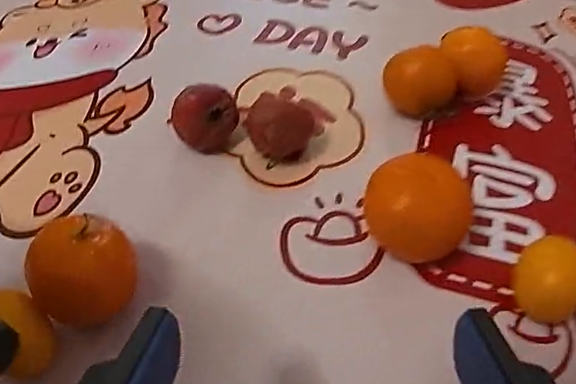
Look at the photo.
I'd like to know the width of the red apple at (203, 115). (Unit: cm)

Approximately 3.2cm.

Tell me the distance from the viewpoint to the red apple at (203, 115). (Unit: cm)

Approximately 23.0cm.

